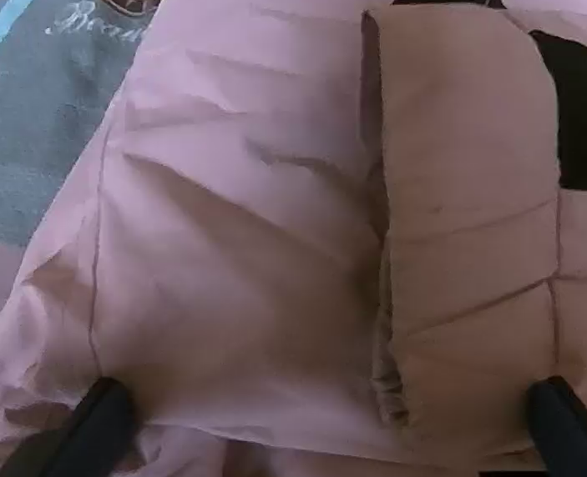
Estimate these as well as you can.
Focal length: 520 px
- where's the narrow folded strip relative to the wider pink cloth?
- The narrow folded strip is lying on the right side of the wider pink cloth.
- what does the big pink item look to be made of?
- woven fabric
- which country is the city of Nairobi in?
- Nairobi is in Kenya.
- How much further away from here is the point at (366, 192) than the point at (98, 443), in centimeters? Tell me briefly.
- Approximately 3.5 cm.
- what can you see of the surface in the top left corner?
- It's a grey-blue surface with some pale cursive-style lettering on it.
